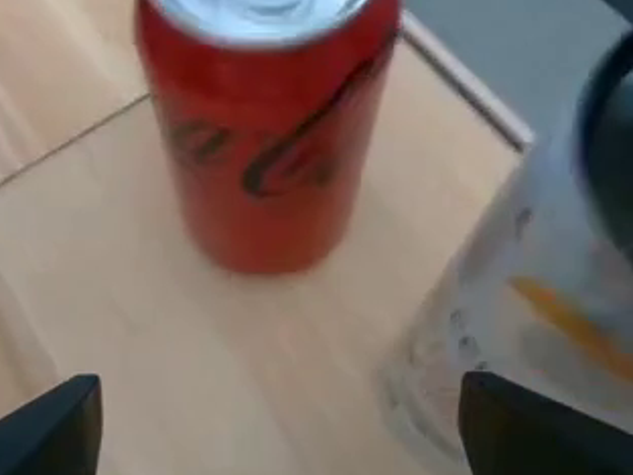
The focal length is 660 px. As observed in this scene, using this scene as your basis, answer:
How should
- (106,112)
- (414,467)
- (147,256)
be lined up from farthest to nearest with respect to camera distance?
1. (106,112)
2. (147,256)
3. (414,467)

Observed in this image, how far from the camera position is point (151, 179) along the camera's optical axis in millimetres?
265

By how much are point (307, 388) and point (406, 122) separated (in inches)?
4.70

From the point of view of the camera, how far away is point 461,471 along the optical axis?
228 millimetres

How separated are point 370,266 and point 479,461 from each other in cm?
15.7

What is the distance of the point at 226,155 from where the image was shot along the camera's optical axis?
0.174 metres

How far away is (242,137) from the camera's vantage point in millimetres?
165

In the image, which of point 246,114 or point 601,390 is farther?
point 246,114

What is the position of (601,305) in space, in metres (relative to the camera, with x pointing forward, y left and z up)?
(0.102, -0.041, -0.010)

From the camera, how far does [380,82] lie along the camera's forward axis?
0.577 feet

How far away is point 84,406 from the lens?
0.090 meters

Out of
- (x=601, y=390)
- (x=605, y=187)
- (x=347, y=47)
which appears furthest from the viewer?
(x=347, y=47)

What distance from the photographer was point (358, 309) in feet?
0.818

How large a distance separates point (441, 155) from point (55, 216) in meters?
0.158

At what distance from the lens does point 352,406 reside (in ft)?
0.768

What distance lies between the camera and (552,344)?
11.9cm

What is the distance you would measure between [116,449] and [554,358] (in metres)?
0.158

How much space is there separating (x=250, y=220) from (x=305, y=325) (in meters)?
0.058

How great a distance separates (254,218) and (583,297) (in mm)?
116

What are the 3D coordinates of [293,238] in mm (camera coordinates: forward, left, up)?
(222, 8, -1)

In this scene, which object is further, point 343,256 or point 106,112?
point 106,112

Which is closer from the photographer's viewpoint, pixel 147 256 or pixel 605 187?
pixel 605 187

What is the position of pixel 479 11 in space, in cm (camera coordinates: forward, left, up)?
(147.7, -33.5, 47.3)
